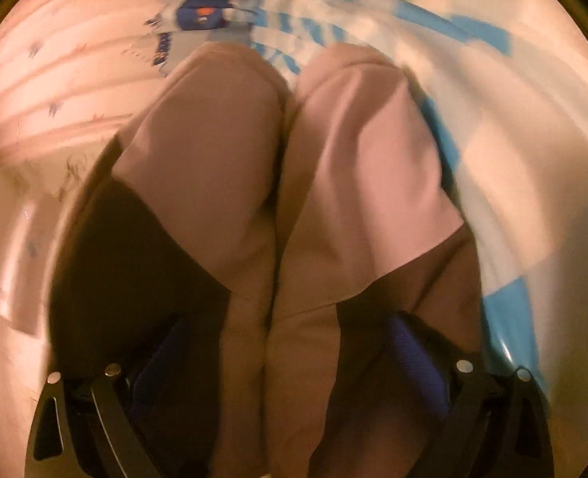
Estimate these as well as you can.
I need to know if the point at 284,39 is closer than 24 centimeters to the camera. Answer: nope
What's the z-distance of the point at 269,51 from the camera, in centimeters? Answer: The depth is 50.7 centimeters.
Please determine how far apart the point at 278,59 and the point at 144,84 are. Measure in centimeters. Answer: About 71.7 centimeters apart.
